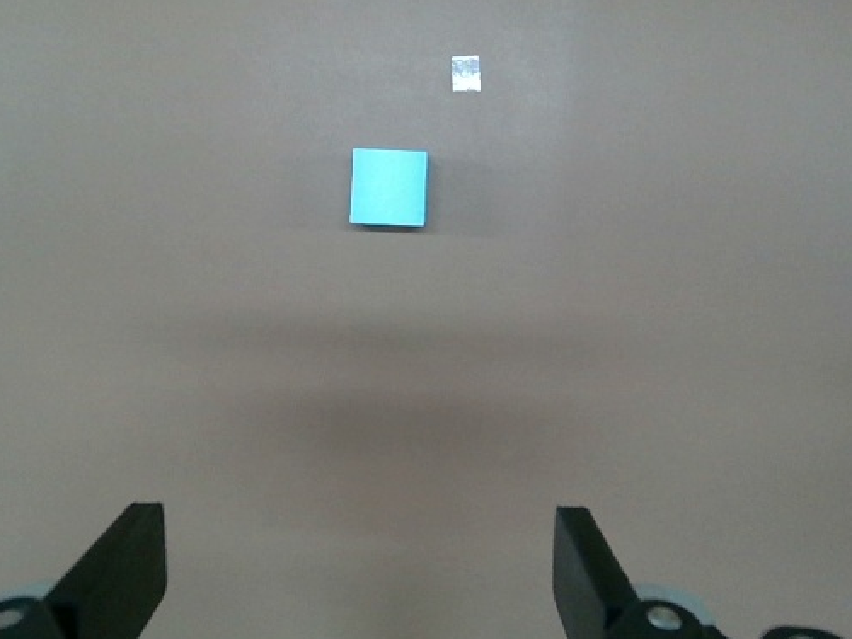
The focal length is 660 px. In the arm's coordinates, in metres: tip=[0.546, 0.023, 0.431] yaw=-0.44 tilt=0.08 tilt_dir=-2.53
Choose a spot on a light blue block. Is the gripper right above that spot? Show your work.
Light blue block: pixel (389, 184)
Spot straight below the gripper: (413, 259)
Gap right in the image ~ -0.017 m
Gap up in the image ~ 0.069 m
Image right, in the arm's axes = (cos(yaw), sin(yaw)) = (cos(-0.44), sin(-0.44)) = (0.905, -0.426)
Image up, in the arm's axes = (-sin(yaw), cos(yaw)) = (0.426, 0.905)
Move = gap right * image right + gap up * image up = -0.017 * (0.905, -0.426) + 0.069 * (0.426, 0.905) = (0.014, 0.070) m
Goal = tip + move = (0.546, 0.023) + (0.014, 0.070) = (0.560, 0.093) m
Length of the move = sqrt(0.014**2 + 0.070**2) = 0.071 m
Lined up (within 0.02 m)? 0.071 >= 0.02, so no
